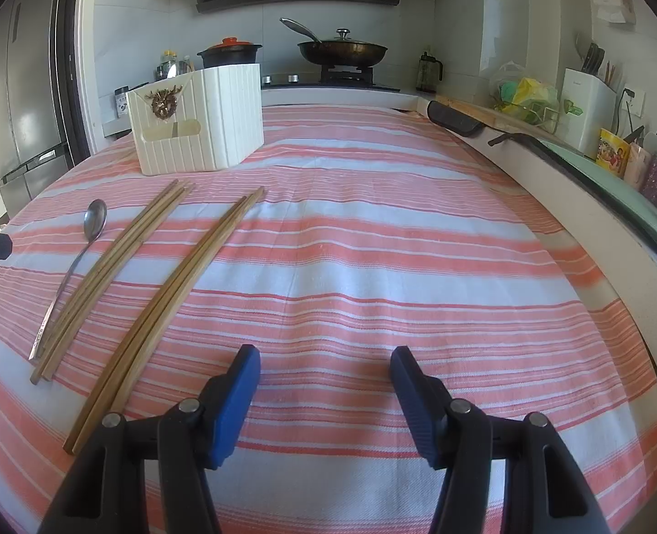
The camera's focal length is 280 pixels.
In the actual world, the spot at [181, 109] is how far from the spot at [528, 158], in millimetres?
That's roughly 410 mm.
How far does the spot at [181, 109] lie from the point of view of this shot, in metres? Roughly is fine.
The depth is 0.25 m.
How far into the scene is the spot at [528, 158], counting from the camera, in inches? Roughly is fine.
Depth: 10 in.
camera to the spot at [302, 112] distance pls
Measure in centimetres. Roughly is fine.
I'd estimate 58 cm.
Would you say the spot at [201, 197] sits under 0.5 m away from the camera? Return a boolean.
True
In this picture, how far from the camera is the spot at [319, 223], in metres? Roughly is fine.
0.21 m, roughly.
